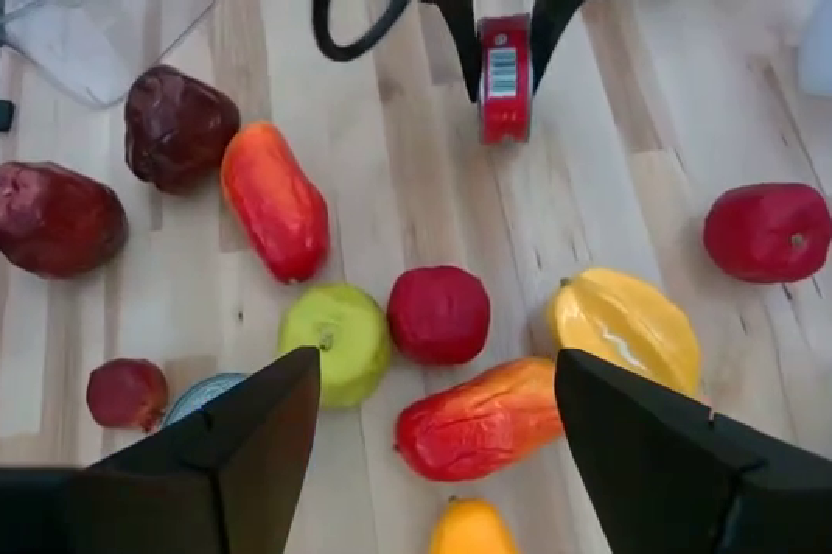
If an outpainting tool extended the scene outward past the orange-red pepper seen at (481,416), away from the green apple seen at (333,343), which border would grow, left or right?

right

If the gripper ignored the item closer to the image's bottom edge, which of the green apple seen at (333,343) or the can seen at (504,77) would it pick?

the can

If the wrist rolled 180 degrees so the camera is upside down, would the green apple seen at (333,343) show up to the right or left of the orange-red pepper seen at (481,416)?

right

